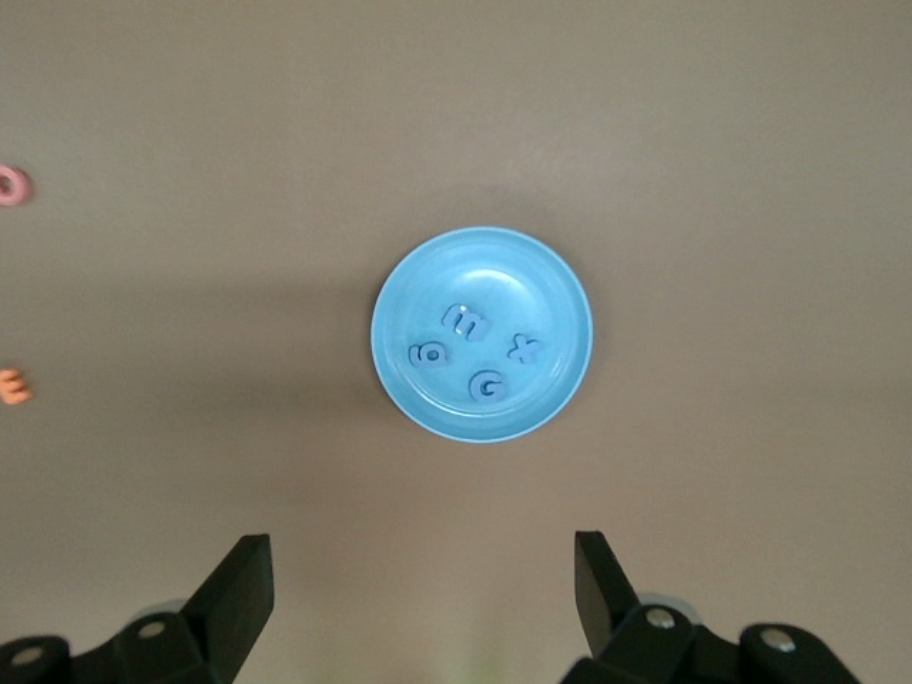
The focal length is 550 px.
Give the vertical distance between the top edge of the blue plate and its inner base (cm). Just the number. 2
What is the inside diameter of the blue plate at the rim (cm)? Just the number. 19
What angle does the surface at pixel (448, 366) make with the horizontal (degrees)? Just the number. 1
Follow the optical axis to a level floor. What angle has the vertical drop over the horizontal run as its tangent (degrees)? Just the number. 77
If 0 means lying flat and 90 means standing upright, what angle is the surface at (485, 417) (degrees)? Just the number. 28
